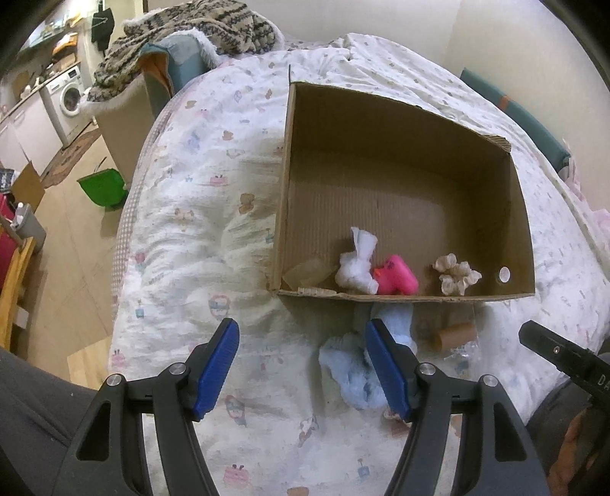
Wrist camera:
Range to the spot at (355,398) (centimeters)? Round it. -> 15 cm
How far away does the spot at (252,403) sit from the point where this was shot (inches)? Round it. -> 7 in
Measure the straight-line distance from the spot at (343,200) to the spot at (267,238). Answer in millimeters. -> 95 mm
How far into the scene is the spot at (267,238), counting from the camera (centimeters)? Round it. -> 25 cm
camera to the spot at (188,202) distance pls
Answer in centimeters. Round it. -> 25 cm
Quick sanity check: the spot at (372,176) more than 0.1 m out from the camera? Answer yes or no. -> yes
